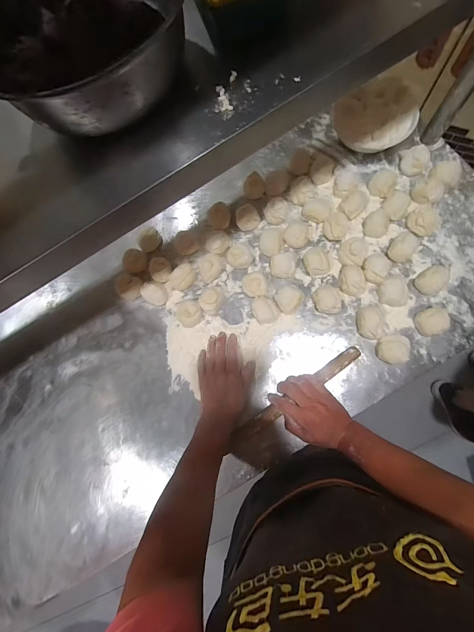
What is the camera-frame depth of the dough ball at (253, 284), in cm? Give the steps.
Edge pixels: (254, 271), (254, 298)
Real size parallel to the image plane ≈ 5.5 cm
Size in the image = 298 - 271 = 27 px
Focal length ≈ 270 px
Distance = focal length * real size / size in the image = 270 * 5.5 / 27 = 55.0 cm
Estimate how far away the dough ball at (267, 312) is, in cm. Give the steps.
Edge pixels: (251, 310), (279, 310)
Real size parallel to the image plane ≈ 5.5 cm
Size in the image = 279 - 251 = 28 px
Distance = focal length * real size / size in the image = 270 * 5.5 / 28 = 53.0 cm
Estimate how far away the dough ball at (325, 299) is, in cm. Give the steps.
Edge pixels: (327, 284), (327, 314)
Real size parallel to the image plane ≈ 6.0 cm
Size in the image = 314 - 284 = 30 px
Distance = focal length * real size / size in the image = 270 * 6.0 / 30 = 54.0 cm
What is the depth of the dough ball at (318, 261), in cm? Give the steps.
Edge pixels: (316, 247), (316, 276)
Real size parallel to the image plane ≈ 6.0 cm
Size in the image = 276 - 247 = 29 px
Distance = focal length * real size / size in the image = 270 * 6.0 / 29 = 55.9 cm
